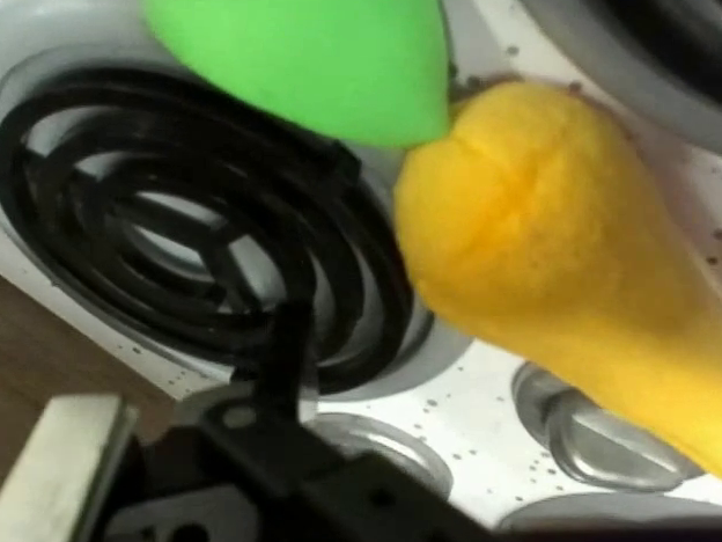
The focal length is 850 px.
Let me check the distance from the carrot plush toy at <571, 256> to pixel <429, 280>. Answer: About 2.4 cm
How far away does the carrot plush toy at <571, 256> sit from the point where this was shot? Answer: About 13.7 cm
Work out how far pixel <100, 99> is from the camera's viewpoint. Answer: About 17.6 cm
depth from camera for pixel <429, 280> Answer: About 14.6 cm
Which is closer to where the photo was taken from, pixel <107, 173> or pixel <192, 57>? Answer: Pixel <192, 57>
